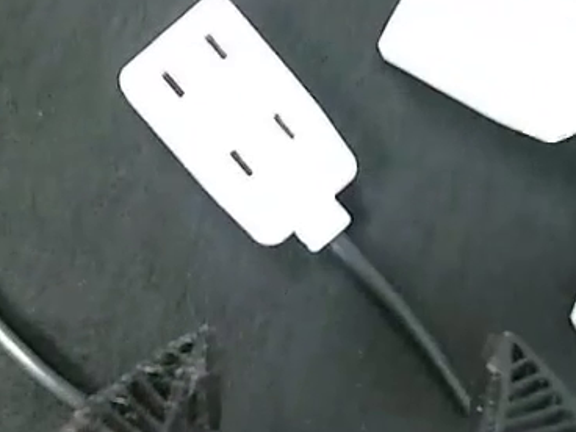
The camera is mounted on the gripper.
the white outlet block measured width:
3.1 cm
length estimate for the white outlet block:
5.6 cm
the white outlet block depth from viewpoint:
14.8 cm
